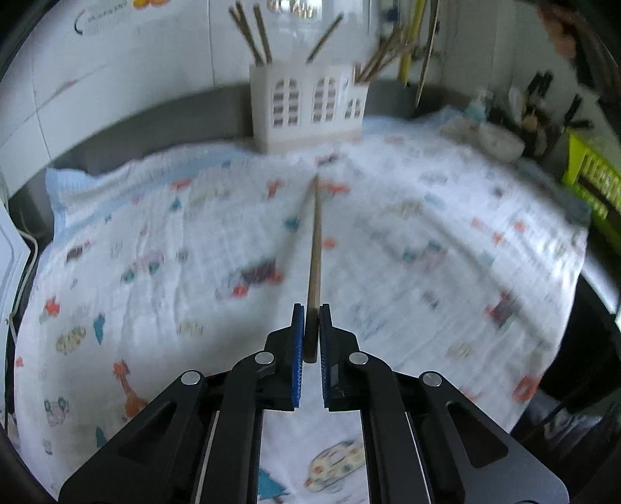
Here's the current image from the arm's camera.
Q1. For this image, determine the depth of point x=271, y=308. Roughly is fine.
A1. Point x=271, y=308 sits about 16 centimeters away.

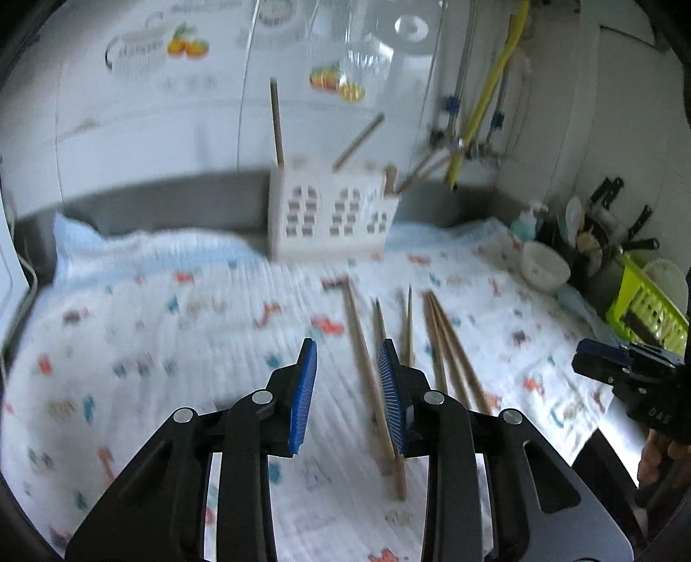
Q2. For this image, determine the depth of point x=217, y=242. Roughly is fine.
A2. Point x=217, y=242 sits about 37 centimeters away.

